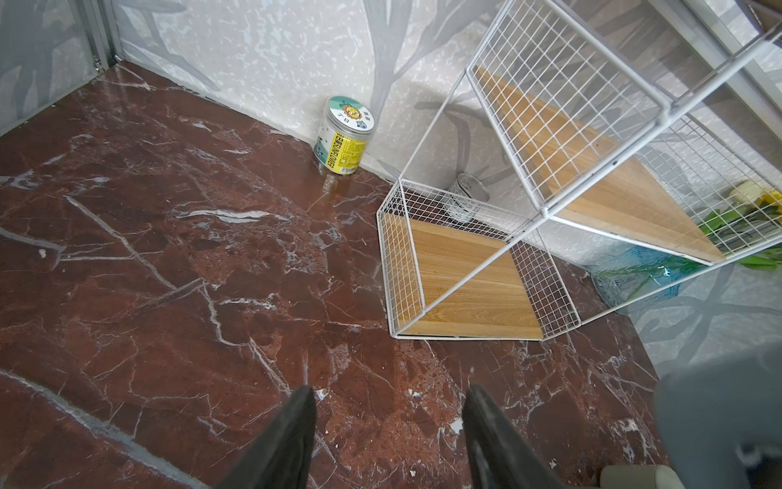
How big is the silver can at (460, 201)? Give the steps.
True size: about 9.2 cm
Opposite edges: (448, 216), (479, 180)
Size in the image = sqrt((479 - 448)^2 + (216 - 180)^2) = 48 px
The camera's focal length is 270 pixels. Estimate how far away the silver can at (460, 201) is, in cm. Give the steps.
Distance = focal length * true size / size in the image = 270 * 9.2 / 48 = 51.8 cm
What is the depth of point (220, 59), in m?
0.42
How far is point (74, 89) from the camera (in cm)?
33.6
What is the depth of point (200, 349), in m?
0.26
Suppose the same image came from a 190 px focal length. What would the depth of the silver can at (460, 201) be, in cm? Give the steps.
Distance = focal length * true size / size in the image = 190 * 9.2 / 48 = 36.4 cm
